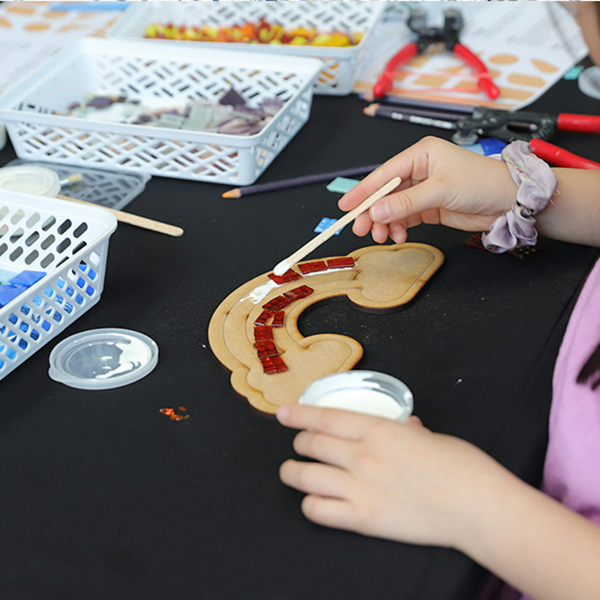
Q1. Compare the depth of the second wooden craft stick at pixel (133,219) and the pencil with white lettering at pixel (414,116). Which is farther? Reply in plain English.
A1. Looks like the pencil with white lettering.

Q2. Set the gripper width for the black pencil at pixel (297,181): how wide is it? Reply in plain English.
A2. Just about 7 millimeters.

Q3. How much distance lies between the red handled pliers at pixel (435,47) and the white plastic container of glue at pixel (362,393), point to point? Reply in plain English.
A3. ~574 millimeters

